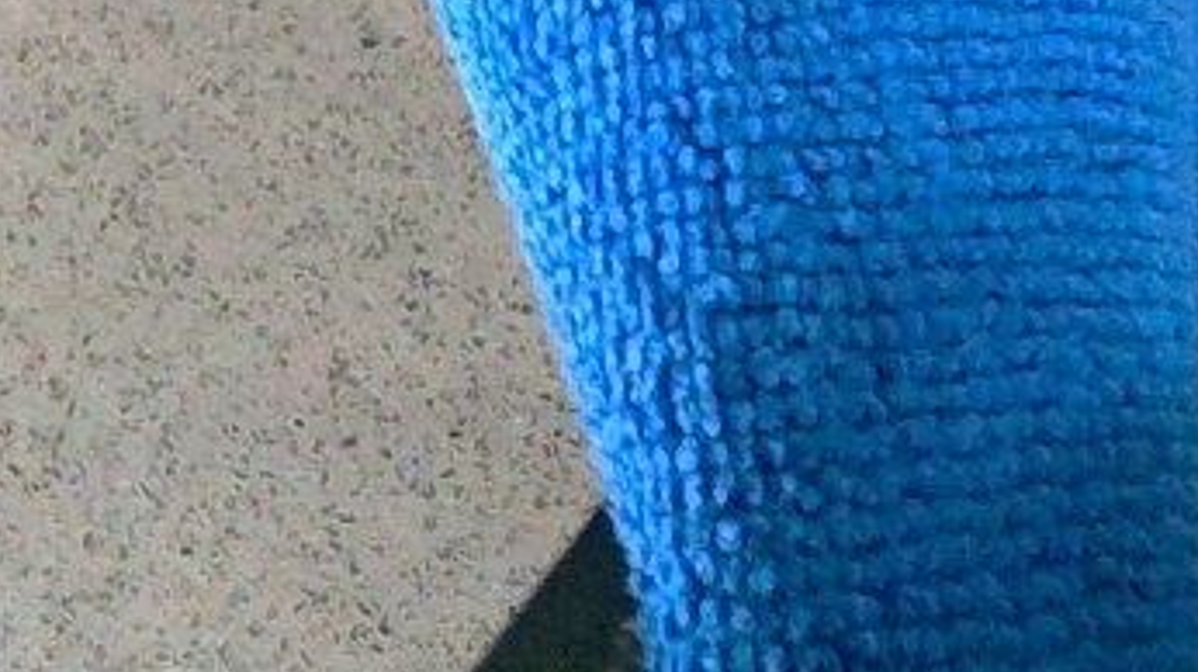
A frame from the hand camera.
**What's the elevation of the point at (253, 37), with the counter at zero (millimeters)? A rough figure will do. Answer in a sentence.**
It's 0 mm up.

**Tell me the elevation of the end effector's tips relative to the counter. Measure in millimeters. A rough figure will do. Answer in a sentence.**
The tips are 144 mm up.

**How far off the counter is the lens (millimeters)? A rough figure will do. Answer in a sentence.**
It's 247 mm up.

